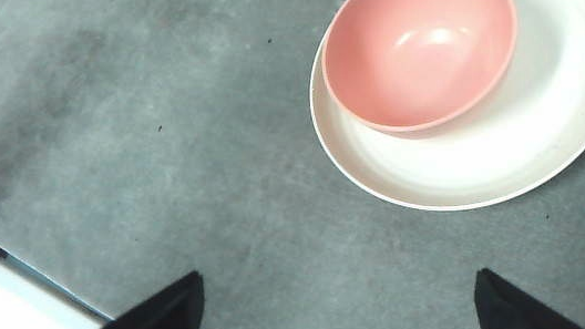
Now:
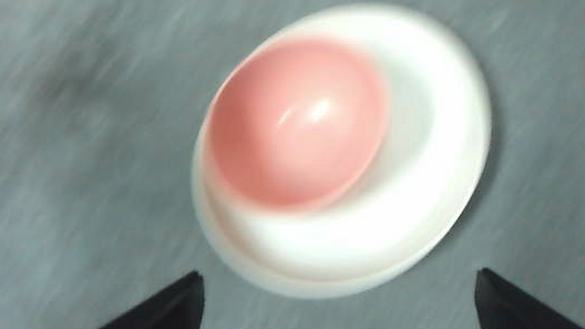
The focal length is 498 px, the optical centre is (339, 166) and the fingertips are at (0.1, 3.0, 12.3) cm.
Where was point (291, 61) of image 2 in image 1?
out of view
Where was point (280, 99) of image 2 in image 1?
[401, 20]
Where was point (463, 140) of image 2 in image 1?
out of view
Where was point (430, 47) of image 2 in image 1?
out of view
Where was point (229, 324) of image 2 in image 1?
[336, 233]
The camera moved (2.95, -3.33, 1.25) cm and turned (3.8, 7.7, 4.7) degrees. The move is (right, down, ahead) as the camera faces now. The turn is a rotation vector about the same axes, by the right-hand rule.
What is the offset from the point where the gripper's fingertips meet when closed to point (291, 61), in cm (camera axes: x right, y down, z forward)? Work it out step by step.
Same point in image 1: out of view, so can't triangulate
Estimated depth ≈ 35.2 cm
Right of the camera = (x − centre x) × depth / focal length = (291 − 339) × 35.2 / 498 = -3.4 cm
Down from the camera = (y − centre y) × depth / focal length = (61 − 166) × 35.2 / 498 = -7.4 cm
Offset = (right, down, depth) − fingertips = (-3.4, -7.4, 35.2) − (0.1, 3.0, 12.3) = (-3.5, -10.4, 22.9) cm
Would the fingertips close on that exact spot? no
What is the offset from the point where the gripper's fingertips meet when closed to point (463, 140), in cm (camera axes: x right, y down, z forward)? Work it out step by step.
Same point in image 1: out of view, so can't triangulate
Estimated depth ≈ 33.0 cm
Right of the camera = (x − centre x) × depth / focal length = (463 − 339) × 33.0 / 498 = 8.2 cm
Down from the camera = (y − centre y) × depth / focal length = (140 − 166) × 33.0 / 498 = -1.7 cm
Offset = (right, down, depth) − fingertips = (8.2, -1.7, 33.0) − (0.1, 3.0, 12.3) = (8.1, -4.7, 20.7) cm
Would the fingertips close on that exact spot? no
